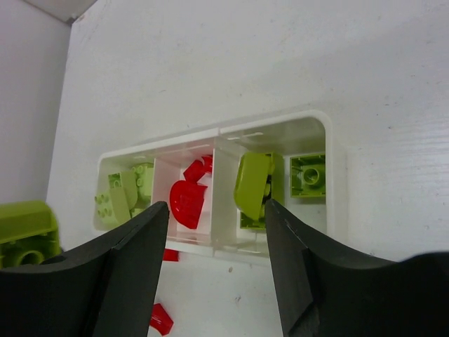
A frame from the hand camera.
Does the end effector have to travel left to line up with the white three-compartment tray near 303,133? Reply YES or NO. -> NO
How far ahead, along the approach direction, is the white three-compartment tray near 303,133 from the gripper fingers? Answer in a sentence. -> The forward offset of the white three-compartment tray near 303,133 from the gripper's fingertips along the gripper's pointing direction is 65 mm.
